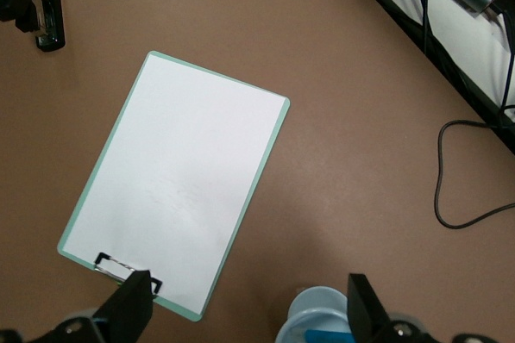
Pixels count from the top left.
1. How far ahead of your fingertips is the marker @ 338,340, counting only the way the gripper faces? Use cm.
12.8
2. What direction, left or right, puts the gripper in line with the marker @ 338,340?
right
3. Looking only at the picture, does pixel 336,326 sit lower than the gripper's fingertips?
yes
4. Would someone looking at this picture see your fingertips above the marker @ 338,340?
yes
